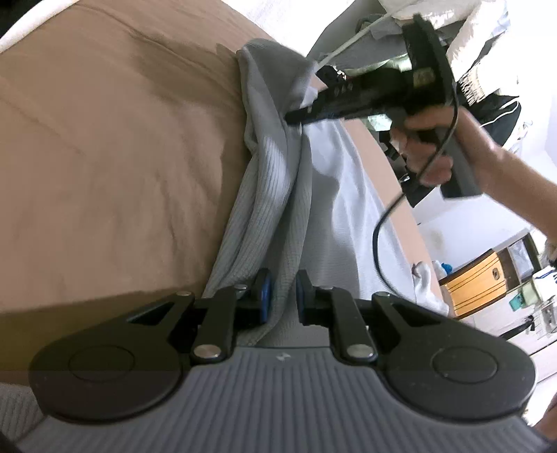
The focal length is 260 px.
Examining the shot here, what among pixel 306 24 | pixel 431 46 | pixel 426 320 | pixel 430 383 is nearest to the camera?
pixel 430 383

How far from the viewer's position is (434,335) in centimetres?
6.3

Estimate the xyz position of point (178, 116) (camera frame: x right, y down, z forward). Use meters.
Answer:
(-0.072, -0.081, 0.163)

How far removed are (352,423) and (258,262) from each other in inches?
4.49

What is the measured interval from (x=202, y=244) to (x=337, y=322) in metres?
0.091

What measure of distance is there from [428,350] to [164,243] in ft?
0.396

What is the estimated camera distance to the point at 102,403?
0.038 metres

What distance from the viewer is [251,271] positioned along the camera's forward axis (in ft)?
0.465

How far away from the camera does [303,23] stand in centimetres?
68.2

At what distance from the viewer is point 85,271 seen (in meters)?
0.083

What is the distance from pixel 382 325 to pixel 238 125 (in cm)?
19.9

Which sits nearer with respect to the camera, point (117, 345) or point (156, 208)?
point (117, 345)

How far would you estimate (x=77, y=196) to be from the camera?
0.089 meters

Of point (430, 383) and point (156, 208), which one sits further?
point (156, 208)

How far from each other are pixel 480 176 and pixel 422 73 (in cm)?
12.9

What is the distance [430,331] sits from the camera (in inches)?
2.56

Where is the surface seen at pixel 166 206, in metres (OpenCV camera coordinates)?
(-0.061, -0.012, 0.130)

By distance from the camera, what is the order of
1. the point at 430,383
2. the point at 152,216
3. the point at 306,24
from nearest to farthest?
1. the point at 430,383
2. the point at 152,216
3. the point at 306,24

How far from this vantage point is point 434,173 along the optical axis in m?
0.225

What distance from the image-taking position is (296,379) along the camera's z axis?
0.177ft

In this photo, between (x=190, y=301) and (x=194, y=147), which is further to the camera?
(x=194, y=147)

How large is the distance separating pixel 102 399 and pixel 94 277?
0.206 ft

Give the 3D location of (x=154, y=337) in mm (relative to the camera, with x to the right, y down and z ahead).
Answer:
(-37, 31, 65)
